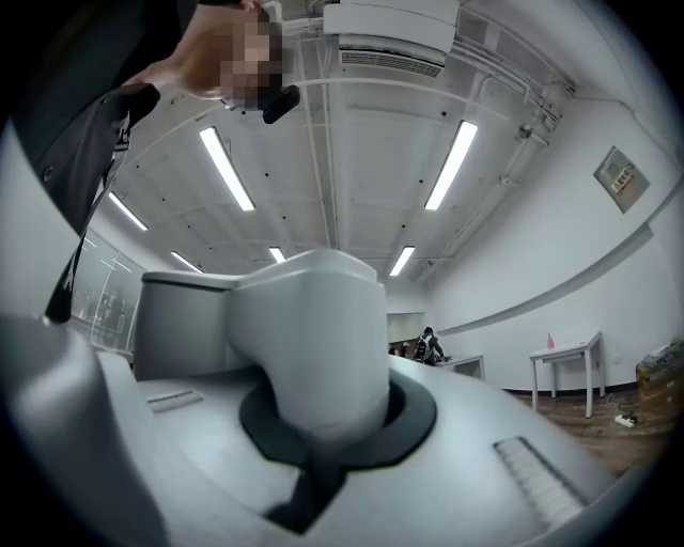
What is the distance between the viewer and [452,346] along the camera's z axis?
10.786 ft

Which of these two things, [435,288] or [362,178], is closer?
[362,178]

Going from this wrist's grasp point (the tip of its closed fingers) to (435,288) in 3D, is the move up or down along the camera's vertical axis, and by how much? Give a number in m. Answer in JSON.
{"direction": "down", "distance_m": 0.501}

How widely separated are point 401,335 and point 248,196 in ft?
22.455

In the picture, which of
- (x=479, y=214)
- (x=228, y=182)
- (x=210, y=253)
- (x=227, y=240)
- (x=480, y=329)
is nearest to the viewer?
(x=228, y=182)

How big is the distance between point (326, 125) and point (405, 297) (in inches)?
174.51

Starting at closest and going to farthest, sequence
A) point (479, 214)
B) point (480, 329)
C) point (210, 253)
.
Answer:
point (479, 214), point (480, 329), point (210, 253)

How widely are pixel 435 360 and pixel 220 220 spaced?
5.411 m

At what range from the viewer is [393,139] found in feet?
5.354

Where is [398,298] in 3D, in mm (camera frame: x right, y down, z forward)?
(1528, 871, 4554)

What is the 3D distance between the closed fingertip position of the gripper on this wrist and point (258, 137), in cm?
263.4

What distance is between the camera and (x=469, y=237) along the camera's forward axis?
2707 mm

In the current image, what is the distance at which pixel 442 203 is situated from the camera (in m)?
2.337

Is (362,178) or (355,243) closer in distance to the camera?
(362,178)

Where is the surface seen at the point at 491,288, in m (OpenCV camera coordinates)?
(2.530, 0.352, 2.245)

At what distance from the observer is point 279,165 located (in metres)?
2.043

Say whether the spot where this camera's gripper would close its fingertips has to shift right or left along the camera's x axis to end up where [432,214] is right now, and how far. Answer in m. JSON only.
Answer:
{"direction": "right", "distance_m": 1.531}

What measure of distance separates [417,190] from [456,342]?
11.217 ft

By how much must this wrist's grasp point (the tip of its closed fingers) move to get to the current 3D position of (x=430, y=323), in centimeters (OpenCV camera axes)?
(243.9, 151.7, 411.7)

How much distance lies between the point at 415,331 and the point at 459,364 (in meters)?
2.278

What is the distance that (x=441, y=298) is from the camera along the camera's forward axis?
3.777 m

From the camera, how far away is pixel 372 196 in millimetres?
2457

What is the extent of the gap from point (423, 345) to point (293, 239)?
11.880 feet

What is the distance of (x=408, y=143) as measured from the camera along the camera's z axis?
1.651m

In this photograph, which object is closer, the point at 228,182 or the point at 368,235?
the point at 228,182

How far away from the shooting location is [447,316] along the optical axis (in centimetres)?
353.8

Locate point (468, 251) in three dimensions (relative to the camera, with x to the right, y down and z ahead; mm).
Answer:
(2480, -349, 2797)
